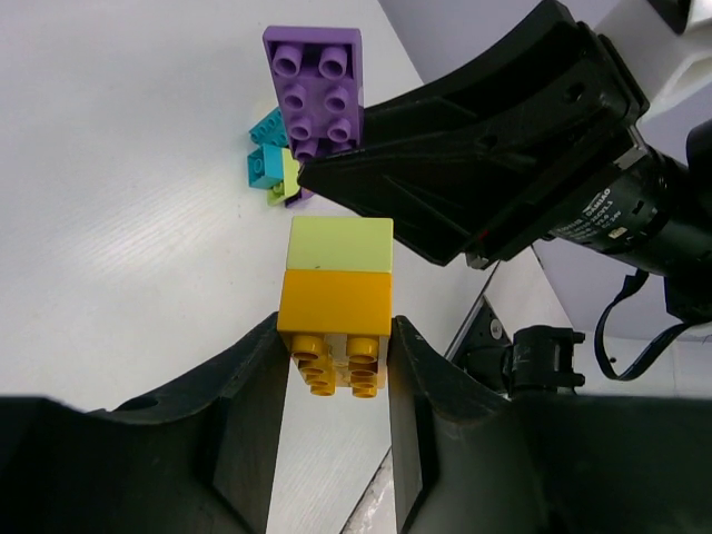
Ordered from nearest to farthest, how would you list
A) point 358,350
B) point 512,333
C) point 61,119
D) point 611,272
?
point 358,350 < point 61,119 < point 512,333 < point 611,272

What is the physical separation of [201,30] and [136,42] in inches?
2.71

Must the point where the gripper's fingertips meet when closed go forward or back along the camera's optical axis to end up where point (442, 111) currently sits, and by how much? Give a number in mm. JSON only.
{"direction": "forward", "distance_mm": 42}

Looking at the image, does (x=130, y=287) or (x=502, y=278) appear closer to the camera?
(x=130, y=287)

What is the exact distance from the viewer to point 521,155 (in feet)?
0.530

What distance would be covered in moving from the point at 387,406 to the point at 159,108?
0.366 metres

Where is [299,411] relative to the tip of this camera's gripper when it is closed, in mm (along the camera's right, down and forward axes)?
(-42, 110, 253)

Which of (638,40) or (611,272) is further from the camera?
(611,272)

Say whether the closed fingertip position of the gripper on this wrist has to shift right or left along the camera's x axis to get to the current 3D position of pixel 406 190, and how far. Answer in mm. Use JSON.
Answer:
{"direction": "right", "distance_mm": 29}

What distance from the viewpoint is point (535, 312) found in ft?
2.404

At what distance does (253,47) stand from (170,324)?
11.42 inches

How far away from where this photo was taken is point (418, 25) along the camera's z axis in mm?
638

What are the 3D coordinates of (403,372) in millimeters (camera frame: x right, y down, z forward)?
(11, 22, 96)

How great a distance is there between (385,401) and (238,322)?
193mm

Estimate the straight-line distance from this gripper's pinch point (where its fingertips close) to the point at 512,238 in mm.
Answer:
93

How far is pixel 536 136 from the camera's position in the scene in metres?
0.153

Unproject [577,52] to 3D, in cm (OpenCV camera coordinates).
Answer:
(9.1, -8.8, 17.2)

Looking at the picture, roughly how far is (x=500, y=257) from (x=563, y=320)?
685mm

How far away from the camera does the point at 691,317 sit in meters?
0.234

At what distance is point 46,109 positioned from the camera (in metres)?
0.307

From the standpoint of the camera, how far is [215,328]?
36.2 centimetres

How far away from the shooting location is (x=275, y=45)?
14.6 centimetres

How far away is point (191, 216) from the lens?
1.200 feet

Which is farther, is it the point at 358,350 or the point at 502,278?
the point at 502,278

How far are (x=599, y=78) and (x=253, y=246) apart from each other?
0.312 meters

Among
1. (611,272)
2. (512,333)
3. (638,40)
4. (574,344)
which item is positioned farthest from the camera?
(611,272)

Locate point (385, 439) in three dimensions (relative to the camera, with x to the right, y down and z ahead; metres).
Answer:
(0.037, 0.179, 0.466)
